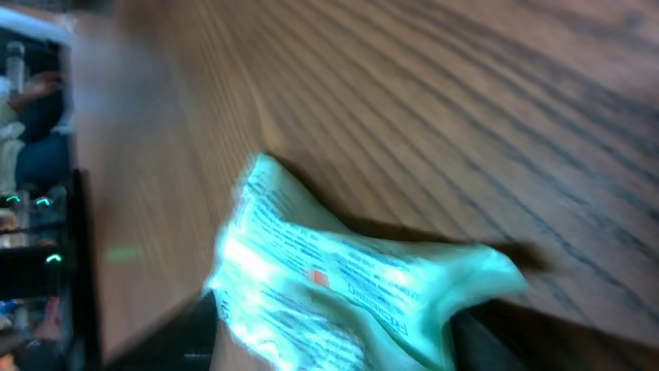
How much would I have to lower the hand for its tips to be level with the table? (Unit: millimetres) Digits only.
27
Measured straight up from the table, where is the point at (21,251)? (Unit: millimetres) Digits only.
69
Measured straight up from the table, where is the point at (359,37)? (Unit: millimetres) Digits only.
0
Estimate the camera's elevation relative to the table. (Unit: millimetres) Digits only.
96
